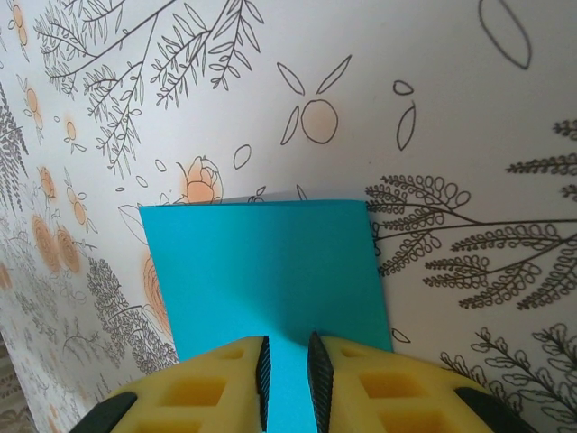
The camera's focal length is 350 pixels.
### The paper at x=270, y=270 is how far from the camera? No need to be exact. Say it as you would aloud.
Four inches

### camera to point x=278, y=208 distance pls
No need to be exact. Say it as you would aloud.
Three inches

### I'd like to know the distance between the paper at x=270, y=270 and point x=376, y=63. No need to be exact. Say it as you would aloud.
Two inches

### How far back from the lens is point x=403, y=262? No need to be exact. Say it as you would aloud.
Three inches

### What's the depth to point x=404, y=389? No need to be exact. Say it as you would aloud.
Three inches

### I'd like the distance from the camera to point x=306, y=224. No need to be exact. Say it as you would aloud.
Three inches

